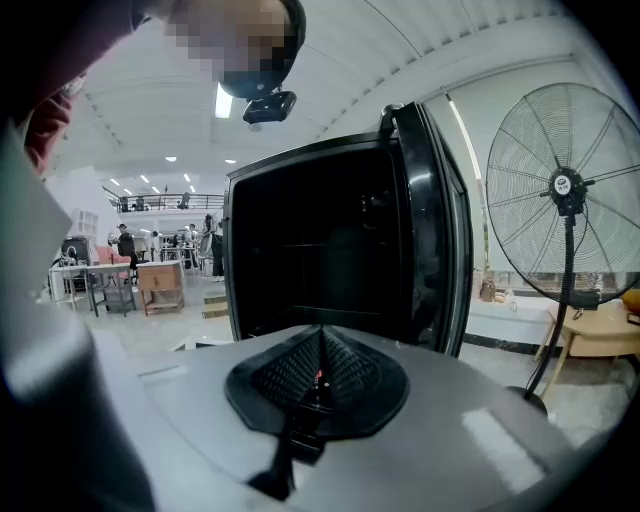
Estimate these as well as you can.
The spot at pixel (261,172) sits 25.5 cm from the camera.
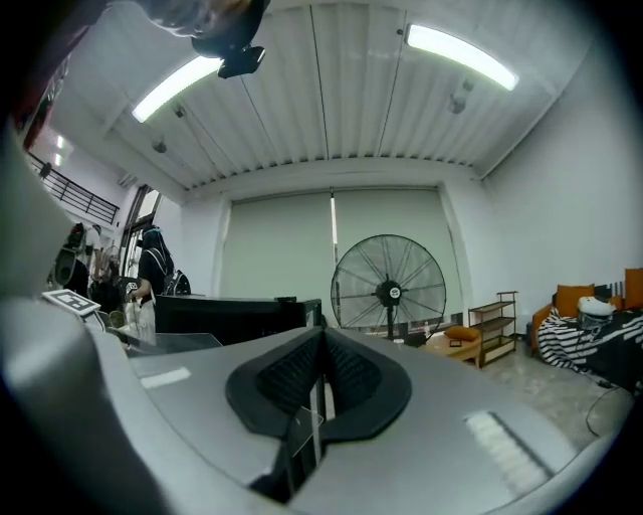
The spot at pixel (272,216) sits 219.9 cm from the camera.
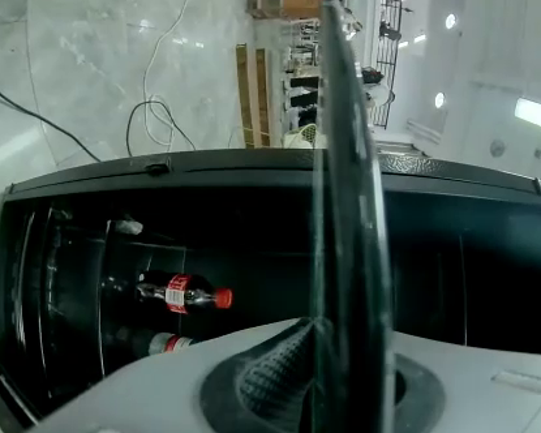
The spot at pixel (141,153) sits 74.0 cm from the camera.
